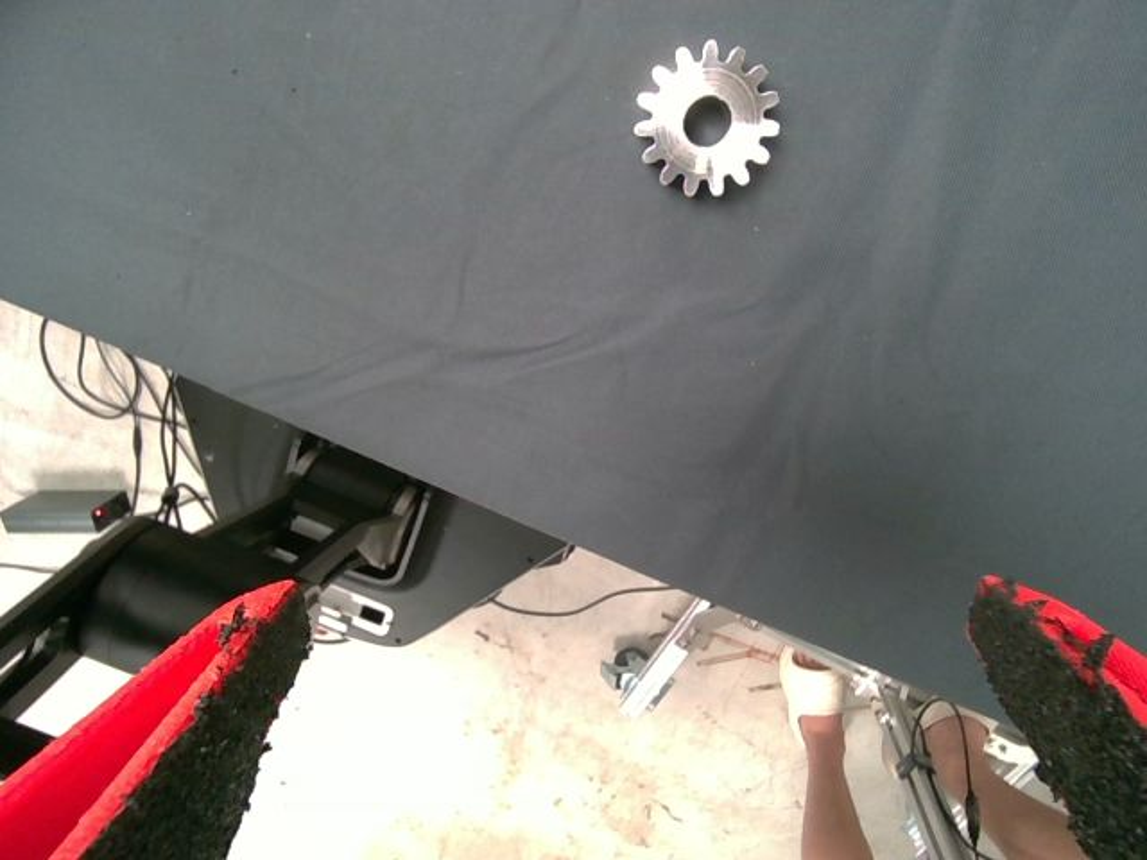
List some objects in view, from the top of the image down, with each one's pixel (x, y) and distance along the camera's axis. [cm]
silver metal gear: [694, 79], 24.8 cm
white shoe: [807, 690], 138.2 cm

